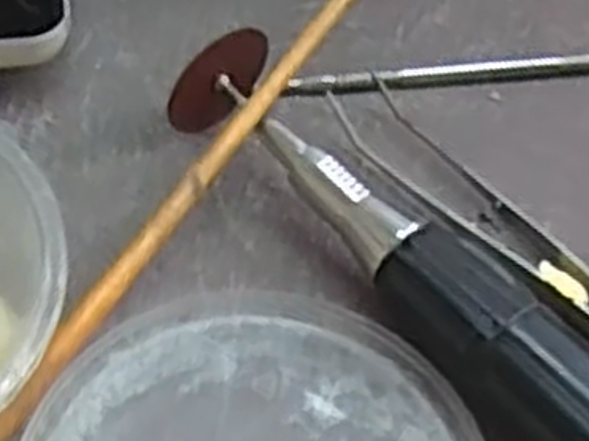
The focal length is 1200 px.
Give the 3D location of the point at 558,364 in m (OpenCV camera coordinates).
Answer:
(0.057, 0.031, 0.264)

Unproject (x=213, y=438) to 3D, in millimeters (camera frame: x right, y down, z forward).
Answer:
(-19, 50, 271)

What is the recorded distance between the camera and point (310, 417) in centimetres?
27.5

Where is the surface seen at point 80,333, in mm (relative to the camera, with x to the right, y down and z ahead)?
(-49, 26, 272)

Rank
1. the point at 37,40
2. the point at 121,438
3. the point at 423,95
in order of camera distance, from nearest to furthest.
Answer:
the point at 121,438 < the point at 37,40 < the point at 423,95

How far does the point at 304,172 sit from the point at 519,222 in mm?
60

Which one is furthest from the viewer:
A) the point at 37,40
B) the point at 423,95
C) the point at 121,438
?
the point at 423,95

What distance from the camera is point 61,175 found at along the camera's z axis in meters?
0.312

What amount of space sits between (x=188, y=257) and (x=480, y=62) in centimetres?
10.7

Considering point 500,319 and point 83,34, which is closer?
point 500,319

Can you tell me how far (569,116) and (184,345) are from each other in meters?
0.131

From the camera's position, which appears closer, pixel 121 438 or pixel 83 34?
pixel 121 438

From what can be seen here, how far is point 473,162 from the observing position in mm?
327

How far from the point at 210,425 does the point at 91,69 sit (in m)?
0.114

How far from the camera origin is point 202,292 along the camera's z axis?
295 mm

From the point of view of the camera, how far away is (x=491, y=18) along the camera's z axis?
361 millimetres

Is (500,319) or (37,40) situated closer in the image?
(500,319)

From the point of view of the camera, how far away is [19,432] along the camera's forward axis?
264mm

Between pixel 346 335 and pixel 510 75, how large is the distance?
0.335 ft

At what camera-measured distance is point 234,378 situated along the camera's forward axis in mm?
280

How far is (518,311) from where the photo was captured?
27.1 cm

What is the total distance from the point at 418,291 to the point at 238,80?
0.254 feet

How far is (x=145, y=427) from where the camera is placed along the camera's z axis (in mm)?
271
